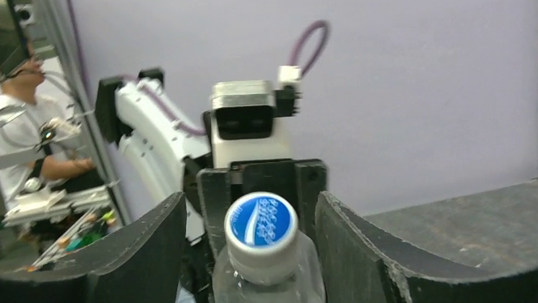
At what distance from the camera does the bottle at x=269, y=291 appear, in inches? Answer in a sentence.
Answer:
Looking through the camera, the bottle at x=269, y=291 is about 5.8 in away.
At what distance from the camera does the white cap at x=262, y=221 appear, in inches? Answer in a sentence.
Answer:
Looking through the camera, the white cap at x=262, y=221 is about 5.4 in away.
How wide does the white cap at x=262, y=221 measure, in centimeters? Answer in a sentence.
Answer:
The width across the white cap at x=262, y=221 works out to 2.7 cm.
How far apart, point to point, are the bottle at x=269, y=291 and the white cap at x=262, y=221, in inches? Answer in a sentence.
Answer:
The Euclidean distance from the bottle at x=269, y=291 to the white cap at x=262, y=221 measures 1.3 in.
